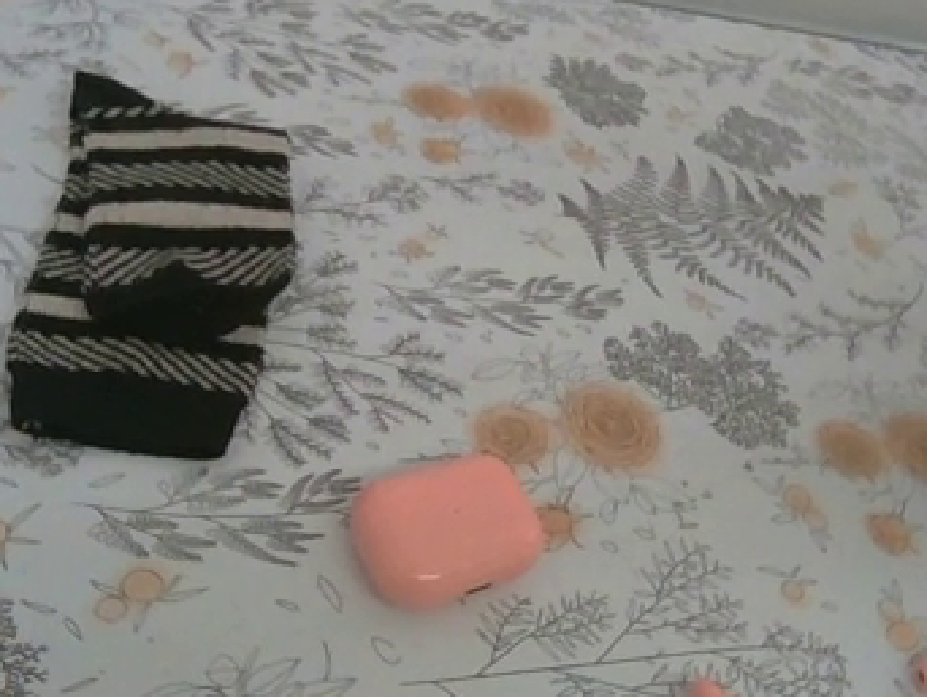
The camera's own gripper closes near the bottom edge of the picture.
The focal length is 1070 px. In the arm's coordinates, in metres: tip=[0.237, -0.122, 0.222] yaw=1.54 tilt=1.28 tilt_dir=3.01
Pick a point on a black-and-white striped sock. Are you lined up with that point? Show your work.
Black-and-white striped sock: at (158, 259)
Going straight down, the gripper lands: below the image
Offset right in the image ≈ -0.074 m
Offset up in the image ≈ 0.251 m
Image right, in the arm's axes = (cos(yaw), sin(yaw)) = (cos(1.54), sin(1.54)) = (0.031, 1.000)
Image up, in the arm's axes = (-sin(yaw), cos(yaw)) = (-1.000, 0.031)
Move = offset right * image right + offset up * image up = -0.074 * (0.031, 1.000) + 0.251 * (-1.000, 0.031) = (-0.253, -0.066) m
New position = tip + move = (0.237, -0.122) + (-0.253, -0.066) = (-0.016, -0.188) m
Length of the move = sqrt((-0.253)^2 + (-0.066)^2) = 0.261 m
Lined up (within 0.02 m)? 0.261 >= 0.02, so no
